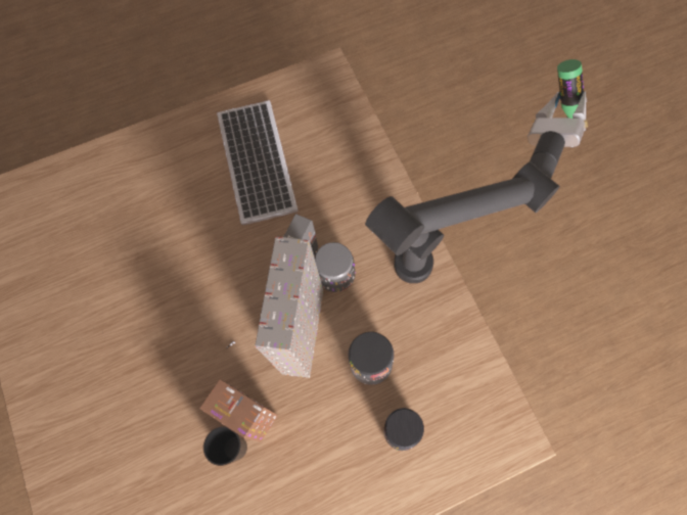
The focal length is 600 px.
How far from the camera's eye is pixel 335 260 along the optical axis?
122.9 centimetres

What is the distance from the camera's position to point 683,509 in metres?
1.789

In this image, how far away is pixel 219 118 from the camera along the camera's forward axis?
1.455m

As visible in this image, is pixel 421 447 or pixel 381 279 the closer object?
pixel 421 447

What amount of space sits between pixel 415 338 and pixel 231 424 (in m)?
0.420

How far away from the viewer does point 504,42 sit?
94.12 inches

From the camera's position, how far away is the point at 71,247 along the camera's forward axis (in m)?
1.376

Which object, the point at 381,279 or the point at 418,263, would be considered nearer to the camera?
the point at 418,263

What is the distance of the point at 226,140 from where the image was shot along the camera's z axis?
1434 millimetres

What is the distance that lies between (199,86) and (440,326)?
5.185 feet

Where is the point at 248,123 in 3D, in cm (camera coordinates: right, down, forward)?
(-22.5, -32.0, 144.3)

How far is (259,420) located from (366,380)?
223mm

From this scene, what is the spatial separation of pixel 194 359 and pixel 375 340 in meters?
0.401

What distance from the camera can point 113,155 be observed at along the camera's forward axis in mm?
1450

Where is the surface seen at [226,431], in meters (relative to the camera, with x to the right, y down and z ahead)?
(-0.222, 0.332, 1.154)

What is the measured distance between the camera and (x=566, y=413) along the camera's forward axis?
1.901 meters

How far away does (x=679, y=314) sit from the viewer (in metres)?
1.989

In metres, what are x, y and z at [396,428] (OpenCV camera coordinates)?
(0.097, 0.316, 1.102)

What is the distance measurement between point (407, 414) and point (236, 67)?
5.744 feet

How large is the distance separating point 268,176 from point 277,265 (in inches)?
17.22
